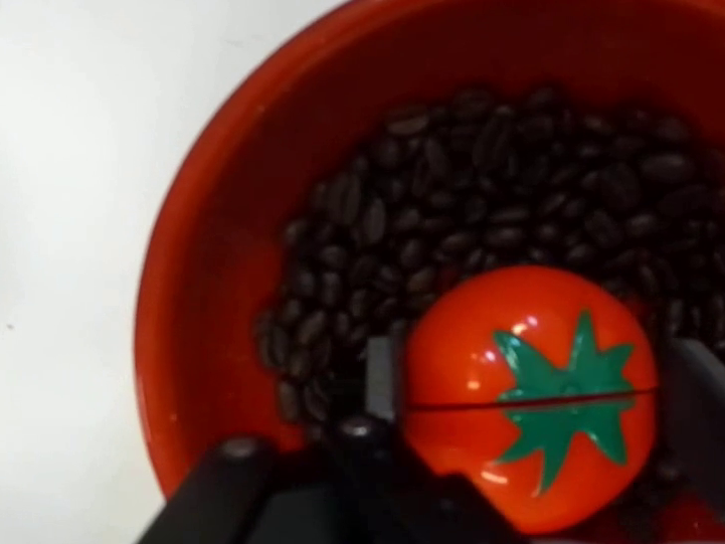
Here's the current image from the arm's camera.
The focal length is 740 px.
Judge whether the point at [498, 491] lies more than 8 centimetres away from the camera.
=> yes
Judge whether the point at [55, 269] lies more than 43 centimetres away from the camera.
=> no
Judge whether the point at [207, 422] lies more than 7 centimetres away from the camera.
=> yes
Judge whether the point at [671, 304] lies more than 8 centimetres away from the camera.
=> yes
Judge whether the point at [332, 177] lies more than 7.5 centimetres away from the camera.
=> yes
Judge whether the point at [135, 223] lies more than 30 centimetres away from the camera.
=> no
